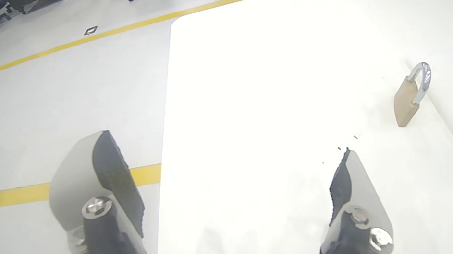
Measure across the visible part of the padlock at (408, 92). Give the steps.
Real span ~ 2.9 cm
Edge pixels: (399, 87), (421, 99)
Span in the image = sqrt((421 - 399)**2 + (99 - 87)**2) = 25 px
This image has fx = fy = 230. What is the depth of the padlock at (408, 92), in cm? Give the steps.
Depth = focal length * real span / span in the image = 230 * 2.9 / 25 = 26.7 cm
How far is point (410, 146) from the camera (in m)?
0.243
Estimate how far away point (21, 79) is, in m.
2.046
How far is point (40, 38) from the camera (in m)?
2.495
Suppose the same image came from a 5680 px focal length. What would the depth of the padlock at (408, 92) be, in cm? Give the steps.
Depth = focal length * real span / span in the image = 5680 * 2.9 / 25 = 658.9 cm
